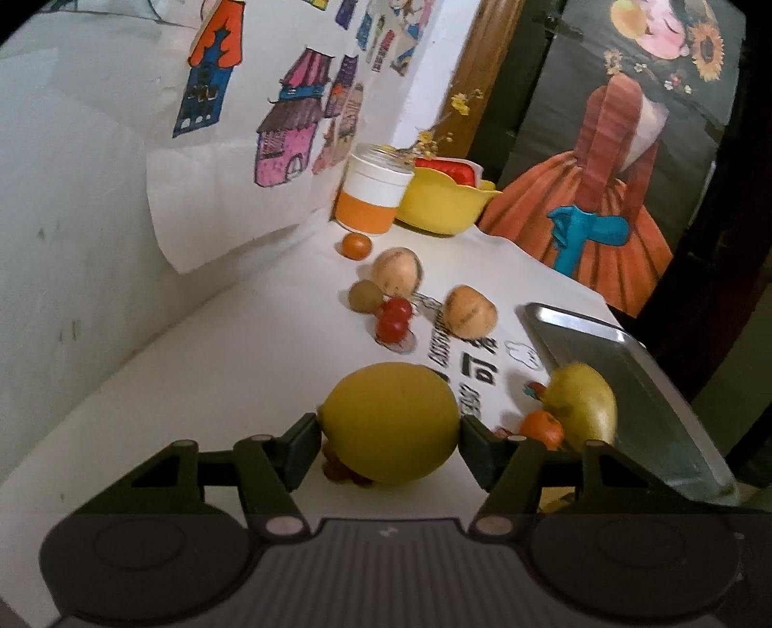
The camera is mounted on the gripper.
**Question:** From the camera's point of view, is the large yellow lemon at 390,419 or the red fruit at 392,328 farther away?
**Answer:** the red fruit

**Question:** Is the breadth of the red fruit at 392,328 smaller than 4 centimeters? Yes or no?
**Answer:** yes

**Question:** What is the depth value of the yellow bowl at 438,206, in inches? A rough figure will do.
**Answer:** around 19 inches

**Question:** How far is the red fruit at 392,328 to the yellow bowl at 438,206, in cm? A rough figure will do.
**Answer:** around 30 centimeters

